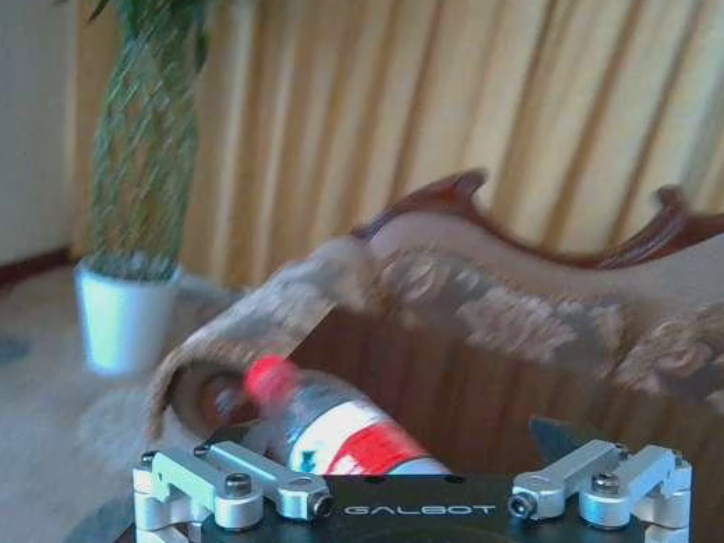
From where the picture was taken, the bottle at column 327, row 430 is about 0.29 metres away.
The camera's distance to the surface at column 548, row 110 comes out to 2.11 metres.
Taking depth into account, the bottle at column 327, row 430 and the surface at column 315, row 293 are 0.98 metres apart.
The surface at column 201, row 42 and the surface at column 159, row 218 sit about 0.58 metres from each other.
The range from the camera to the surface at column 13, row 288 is 2.30 metres.
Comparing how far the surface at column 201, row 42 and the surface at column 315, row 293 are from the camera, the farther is the surface at column 201, row 42.
